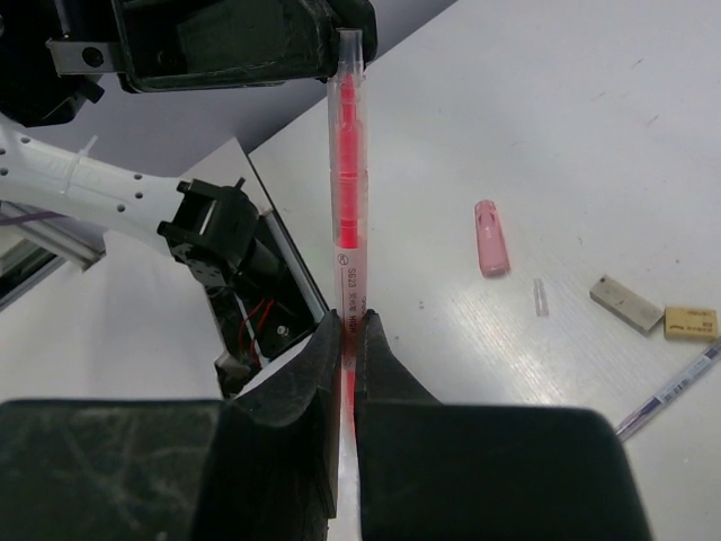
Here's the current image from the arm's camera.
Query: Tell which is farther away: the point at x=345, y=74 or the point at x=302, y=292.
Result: point at x=302, y=292
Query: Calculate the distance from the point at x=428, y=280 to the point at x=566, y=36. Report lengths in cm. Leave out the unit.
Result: 35.9
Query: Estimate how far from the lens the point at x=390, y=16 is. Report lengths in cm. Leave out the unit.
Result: 67.9
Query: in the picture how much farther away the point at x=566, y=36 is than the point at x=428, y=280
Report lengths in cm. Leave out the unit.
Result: 8.9
